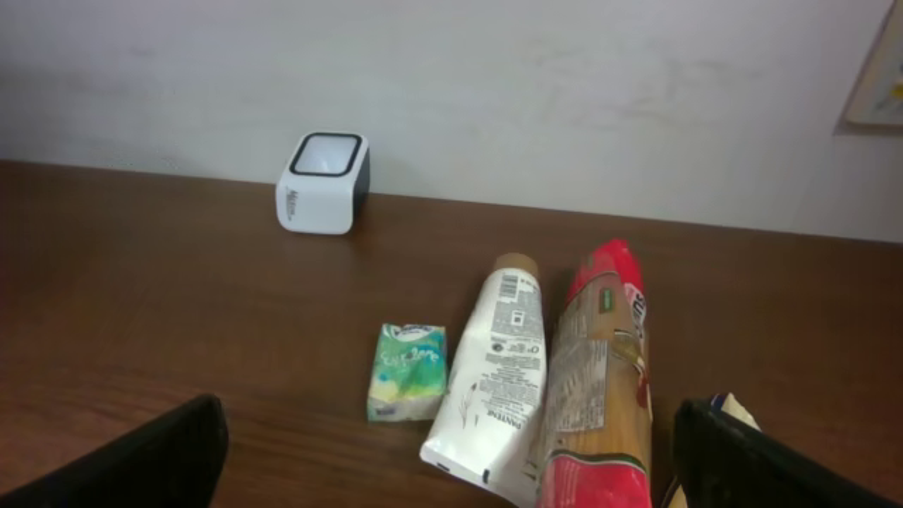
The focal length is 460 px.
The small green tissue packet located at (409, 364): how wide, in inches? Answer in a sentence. The physical width of the small green tissue packet located at (409, 364) comes out to 1.9 in.
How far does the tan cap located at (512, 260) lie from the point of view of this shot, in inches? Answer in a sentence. The tan cap located at (512, 260) has a depth from the camera of 15.6 in.
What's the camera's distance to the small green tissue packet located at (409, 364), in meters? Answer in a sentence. Relative to the camera, the small green tissue packet located at (409, 364) sits at a depth of 0.309 m.
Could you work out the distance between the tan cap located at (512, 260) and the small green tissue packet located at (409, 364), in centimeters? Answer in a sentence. The small green tissue packet located at (409, 364) lies at a distance from the tan cap located at (512, 260) of about 13.8 cm.
